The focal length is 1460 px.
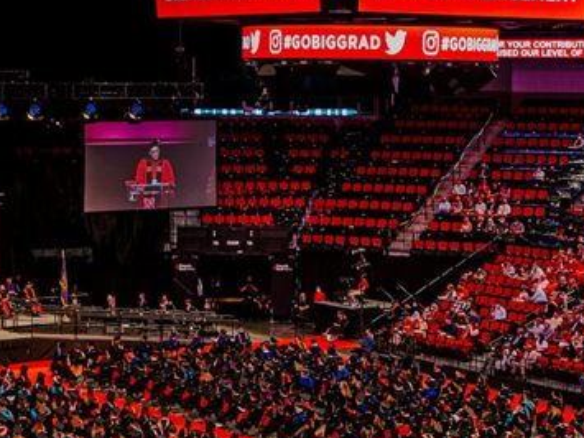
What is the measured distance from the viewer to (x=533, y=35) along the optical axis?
44936 millimetres

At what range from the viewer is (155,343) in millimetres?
35275

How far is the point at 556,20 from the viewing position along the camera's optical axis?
2665 cm

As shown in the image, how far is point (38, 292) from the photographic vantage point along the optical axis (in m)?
42.6

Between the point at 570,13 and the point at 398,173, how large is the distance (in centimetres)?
1710

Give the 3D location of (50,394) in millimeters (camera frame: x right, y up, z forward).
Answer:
(-4372, -3154, 26543)

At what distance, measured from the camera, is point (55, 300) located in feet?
137

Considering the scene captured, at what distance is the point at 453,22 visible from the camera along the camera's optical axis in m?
26.0

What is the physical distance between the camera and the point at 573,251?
36451 mm

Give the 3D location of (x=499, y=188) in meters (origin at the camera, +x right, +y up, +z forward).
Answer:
(5.79, 0.86, 40.90)

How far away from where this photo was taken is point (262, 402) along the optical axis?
27493mm

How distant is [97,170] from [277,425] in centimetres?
1476

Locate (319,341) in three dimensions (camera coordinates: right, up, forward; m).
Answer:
(0.71, -3.12, 37.71)

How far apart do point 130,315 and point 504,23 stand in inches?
657

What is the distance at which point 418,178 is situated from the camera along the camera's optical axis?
141 feet
